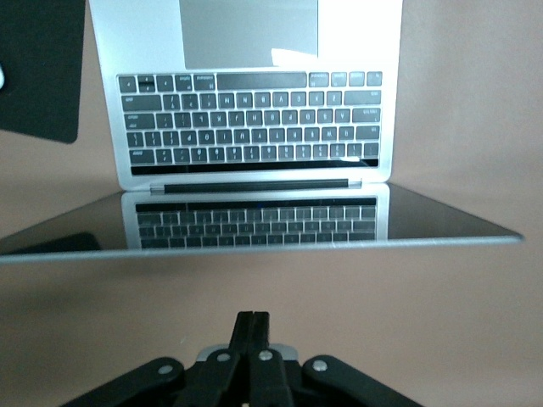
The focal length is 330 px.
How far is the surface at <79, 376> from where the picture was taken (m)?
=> Roughly 0.429 m.
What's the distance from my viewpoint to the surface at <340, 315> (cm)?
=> I'd say 42.3 cm.
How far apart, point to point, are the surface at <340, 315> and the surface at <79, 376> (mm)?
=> ~352 mm
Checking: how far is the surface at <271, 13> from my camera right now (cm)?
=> Maybe 32.2 cm.
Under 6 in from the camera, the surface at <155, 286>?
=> Nope.
